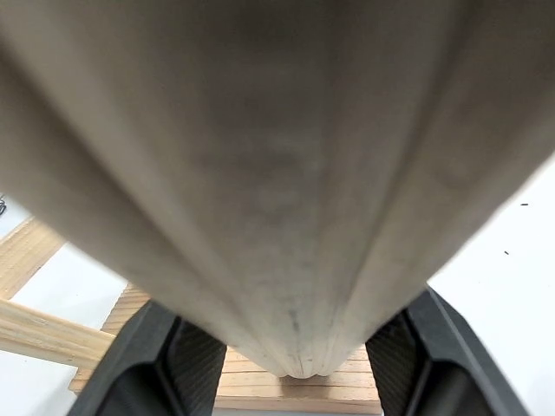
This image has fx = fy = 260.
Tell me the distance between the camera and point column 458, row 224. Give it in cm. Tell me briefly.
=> Approximately 4.6 cm.
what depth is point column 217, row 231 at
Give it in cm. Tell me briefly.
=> Roughly 4.5 cm from the viewpoint.
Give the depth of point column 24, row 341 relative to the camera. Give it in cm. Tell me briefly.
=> 12.7 cm, roughly.
